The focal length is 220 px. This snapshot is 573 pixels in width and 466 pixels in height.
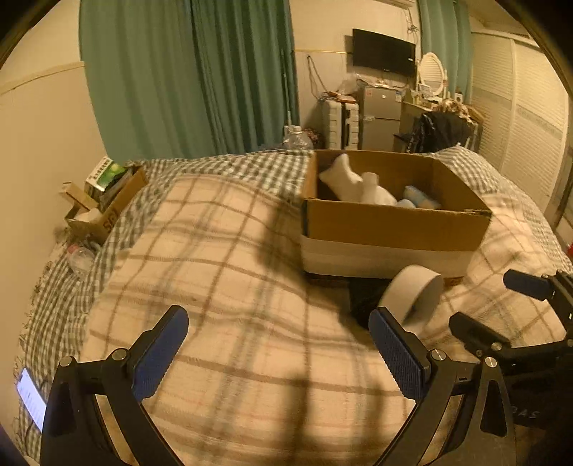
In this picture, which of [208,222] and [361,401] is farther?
[208,222]

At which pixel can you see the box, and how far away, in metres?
(394,226), 0.180 metres

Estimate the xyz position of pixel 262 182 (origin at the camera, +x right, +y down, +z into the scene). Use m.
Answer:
(-0.026, -0.108, 0.368)

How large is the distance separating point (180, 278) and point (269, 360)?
0.366ft

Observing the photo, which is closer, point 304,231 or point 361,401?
point 361,401

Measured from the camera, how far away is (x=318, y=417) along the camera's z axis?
0.11 m

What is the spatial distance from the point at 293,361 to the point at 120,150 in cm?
103.4

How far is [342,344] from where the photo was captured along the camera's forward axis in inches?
6.92

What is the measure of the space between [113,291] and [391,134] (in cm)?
221.9

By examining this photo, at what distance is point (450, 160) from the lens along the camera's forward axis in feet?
1.16

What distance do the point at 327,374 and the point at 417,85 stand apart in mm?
2640

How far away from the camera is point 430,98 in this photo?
1.49m

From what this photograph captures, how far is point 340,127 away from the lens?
1.64 meters

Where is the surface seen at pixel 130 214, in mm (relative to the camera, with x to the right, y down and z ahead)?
(-267, -55, 333)

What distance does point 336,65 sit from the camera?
5.117 feet

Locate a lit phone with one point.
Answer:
(30,398)

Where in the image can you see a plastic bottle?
[82, 260]

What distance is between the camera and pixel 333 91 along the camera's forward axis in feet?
5.73

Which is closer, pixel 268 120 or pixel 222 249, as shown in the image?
pixel 222 249

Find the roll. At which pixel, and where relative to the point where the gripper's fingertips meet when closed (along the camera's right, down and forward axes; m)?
(412, 292), offset (0.115, 0.006, 0.029)

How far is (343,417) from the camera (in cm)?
11.5
